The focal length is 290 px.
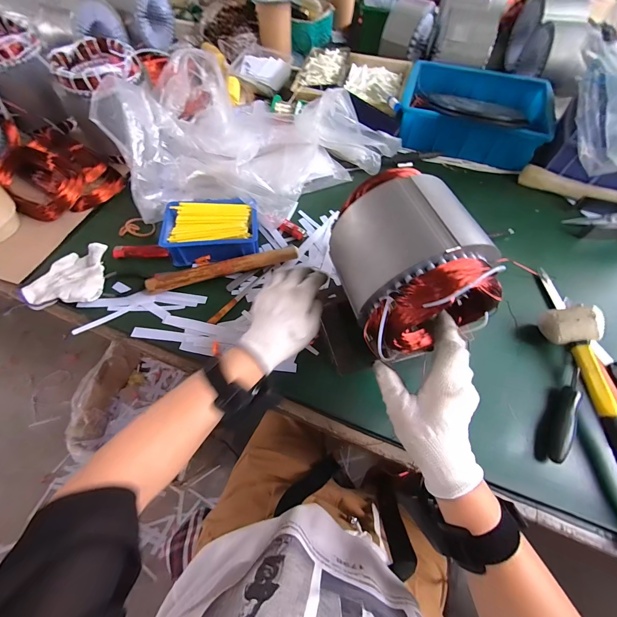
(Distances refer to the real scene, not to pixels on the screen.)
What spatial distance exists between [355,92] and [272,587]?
0.857 metres

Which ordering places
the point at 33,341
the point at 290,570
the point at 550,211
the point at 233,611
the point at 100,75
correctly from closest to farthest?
the point at 233,611, the point at 290,570, the point at 100,75, the point at 550,211, the point at 33,341

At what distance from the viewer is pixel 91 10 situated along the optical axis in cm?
71.1

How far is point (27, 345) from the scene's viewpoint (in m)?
1.283

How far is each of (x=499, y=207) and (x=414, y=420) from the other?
52.4 cm

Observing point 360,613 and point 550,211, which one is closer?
point 360,613

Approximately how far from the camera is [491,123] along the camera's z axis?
1.868ft

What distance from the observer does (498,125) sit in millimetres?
570

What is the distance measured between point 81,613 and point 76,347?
4.620 feet

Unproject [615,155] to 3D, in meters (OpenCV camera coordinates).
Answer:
(0.463, -0.230, 0.444)

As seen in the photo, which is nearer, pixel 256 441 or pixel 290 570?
pixel 290 570

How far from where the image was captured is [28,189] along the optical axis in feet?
1.996

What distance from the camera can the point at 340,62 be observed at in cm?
68.8

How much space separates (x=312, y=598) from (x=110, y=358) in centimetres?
97.4

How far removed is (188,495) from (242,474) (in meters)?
0.665

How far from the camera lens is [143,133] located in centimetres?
46.9

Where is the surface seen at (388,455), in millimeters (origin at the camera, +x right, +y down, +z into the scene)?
(99, 182, 365)

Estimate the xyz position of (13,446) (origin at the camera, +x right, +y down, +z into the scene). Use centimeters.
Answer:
(-110.4, 51.6, 110.2)

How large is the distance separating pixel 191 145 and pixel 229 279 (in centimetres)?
28.5

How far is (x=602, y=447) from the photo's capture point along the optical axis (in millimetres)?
377

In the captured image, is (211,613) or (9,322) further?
(9,322)

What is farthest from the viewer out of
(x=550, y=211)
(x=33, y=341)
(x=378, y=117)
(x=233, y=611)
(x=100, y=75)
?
(x=33, y=341)

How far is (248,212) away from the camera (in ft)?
1.599
